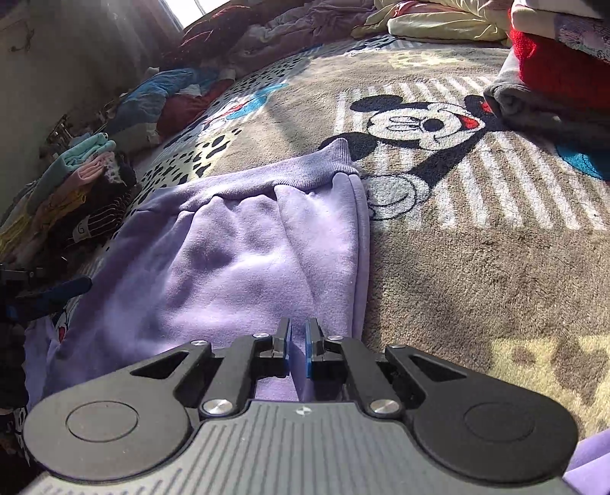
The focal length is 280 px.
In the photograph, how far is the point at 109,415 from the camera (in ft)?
0.15

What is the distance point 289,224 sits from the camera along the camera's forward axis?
209 millimetres

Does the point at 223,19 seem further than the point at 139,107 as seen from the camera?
Yes

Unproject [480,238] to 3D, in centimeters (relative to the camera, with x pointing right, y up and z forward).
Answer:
(11.0, 1.2, 15.0)

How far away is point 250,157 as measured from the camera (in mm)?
348

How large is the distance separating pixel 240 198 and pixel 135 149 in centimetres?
78.8

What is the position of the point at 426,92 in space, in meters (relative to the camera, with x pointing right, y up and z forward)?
(0.156, 0.207, 0.288)

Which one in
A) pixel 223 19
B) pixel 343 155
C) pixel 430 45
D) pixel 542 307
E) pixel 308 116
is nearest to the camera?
pixel 542 307

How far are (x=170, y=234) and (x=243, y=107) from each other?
0.40 meters

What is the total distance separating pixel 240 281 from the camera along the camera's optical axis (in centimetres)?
20.1

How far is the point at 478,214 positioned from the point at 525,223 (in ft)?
0.11

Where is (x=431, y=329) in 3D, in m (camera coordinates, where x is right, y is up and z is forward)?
(0.066, -0.037, 0.132)

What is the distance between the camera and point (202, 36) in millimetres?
877

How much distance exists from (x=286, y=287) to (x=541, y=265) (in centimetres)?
16.0

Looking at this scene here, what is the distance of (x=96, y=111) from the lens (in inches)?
59.15

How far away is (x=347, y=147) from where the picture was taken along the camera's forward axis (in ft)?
0.80

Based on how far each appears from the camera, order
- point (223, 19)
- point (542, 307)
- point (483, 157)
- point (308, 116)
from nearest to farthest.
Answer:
1. point (542, 307)
2. point (483, 157)
3. point (308, 116)
4. point (223, 19)

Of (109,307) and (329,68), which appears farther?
(329,68)

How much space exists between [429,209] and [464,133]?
0.11 meters

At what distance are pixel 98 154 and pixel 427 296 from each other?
597 millimetres

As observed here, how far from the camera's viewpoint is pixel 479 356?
11.1 centimetres

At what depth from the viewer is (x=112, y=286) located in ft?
0.92
